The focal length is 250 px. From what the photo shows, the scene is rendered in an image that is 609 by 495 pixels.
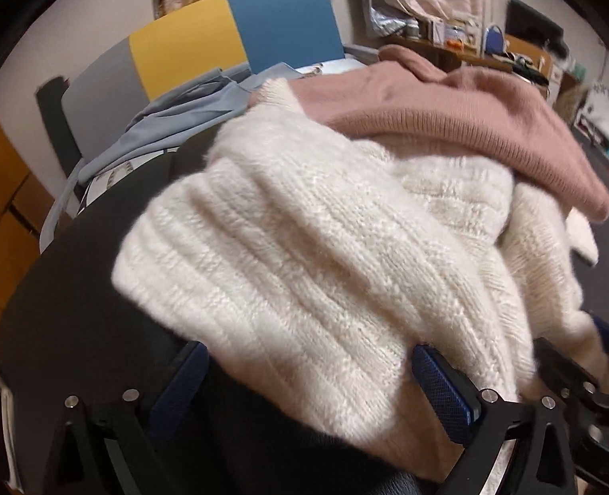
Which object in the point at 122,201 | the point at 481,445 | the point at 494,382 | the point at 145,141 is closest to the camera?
the point at 481,445

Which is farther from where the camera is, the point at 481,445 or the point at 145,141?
the point at 145,141

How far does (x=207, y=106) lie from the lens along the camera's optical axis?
0.61 metres

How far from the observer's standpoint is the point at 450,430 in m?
0.06

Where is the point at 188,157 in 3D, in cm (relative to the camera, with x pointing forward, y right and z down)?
(30.3, -16.2, -12.9)

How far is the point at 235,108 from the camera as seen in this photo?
58.1 cm

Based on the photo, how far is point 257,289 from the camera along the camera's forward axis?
101 millimetres

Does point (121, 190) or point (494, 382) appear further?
point (121, 190)

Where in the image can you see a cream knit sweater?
(309, 249)

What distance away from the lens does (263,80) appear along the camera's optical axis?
0.63 metres

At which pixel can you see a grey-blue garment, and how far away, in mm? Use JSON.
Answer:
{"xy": [182, 113], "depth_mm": 611}

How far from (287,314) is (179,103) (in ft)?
2.84

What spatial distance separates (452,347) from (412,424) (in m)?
0.04

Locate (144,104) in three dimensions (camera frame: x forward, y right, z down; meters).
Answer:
(0.673, -0.605, -0.561)

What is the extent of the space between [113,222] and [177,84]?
743 millimetres

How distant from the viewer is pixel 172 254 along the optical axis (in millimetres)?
103

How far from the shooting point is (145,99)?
26.07 inches

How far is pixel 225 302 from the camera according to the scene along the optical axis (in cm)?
10.1
